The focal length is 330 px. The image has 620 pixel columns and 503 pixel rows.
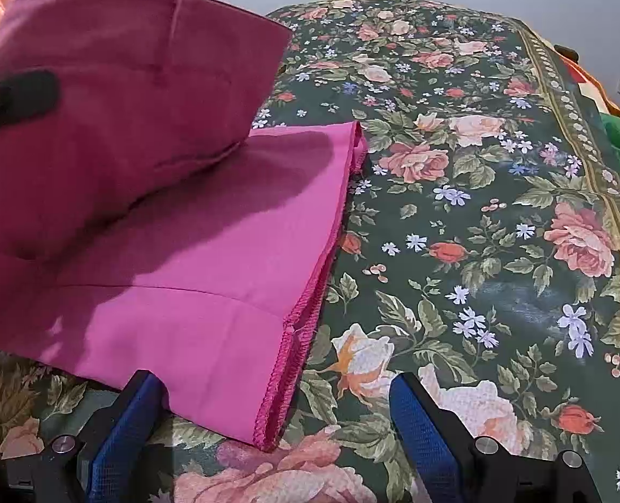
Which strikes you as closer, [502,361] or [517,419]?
[517,419]

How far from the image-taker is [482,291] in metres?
0.168

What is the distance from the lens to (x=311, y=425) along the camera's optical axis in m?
0.107

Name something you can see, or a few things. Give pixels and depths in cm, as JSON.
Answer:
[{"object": "pants", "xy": [132, 97], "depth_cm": 12.2}]

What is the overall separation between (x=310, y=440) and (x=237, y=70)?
178 mm

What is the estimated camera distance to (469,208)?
22.2 centimetres

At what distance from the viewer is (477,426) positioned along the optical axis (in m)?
0.109

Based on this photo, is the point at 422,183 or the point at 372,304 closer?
the point at 372,304

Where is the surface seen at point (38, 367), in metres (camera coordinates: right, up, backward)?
(-0.127, -0.051, -0.111)

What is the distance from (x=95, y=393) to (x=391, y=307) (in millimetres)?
142

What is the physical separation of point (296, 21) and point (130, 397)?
799 millimetres

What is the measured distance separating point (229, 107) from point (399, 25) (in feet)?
1.848

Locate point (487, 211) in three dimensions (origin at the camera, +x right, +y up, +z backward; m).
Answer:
(0.126, 0.031, -0.212)

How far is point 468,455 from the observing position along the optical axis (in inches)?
2.55

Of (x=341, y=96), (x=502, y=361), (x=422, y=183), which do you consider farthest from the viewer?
(x=341, y=96)

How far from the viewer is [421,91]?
0.380 metres

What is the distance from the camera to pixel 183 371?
10.8 centimetres

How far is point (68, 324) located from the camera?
11.6cm
